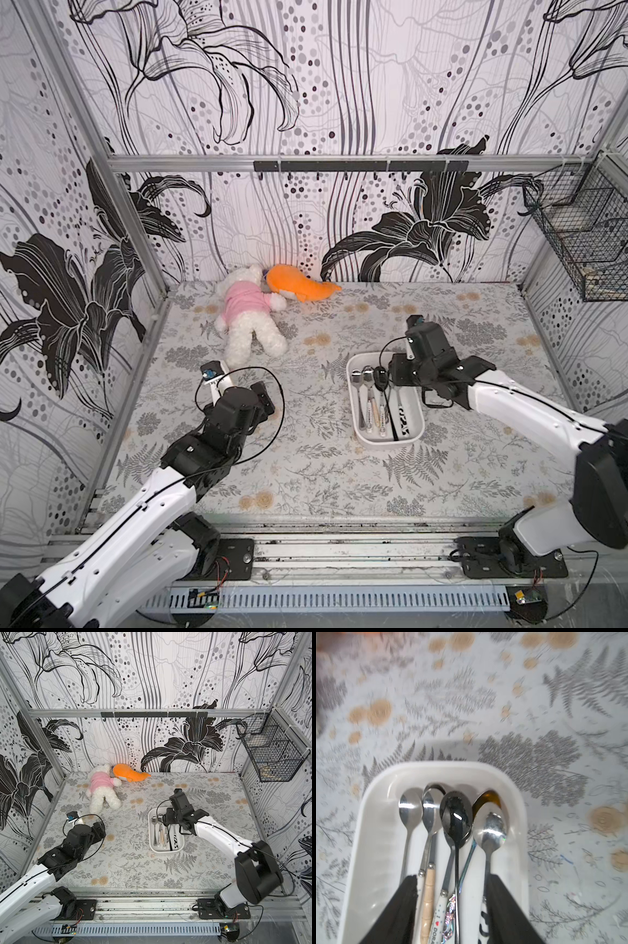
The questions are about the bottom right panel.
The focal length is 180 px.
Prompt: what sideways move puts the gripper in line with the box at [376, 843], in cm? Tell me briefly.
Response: For the box at [376, 843]: 8.4 centimeters left.

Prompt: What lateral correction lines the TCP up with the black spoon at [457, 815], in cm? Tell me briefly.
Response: Looks like 0.5 centimeters right.

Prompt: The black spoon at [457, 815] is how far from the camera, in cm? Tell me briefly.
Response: Estimated at 20.3 centimeters.

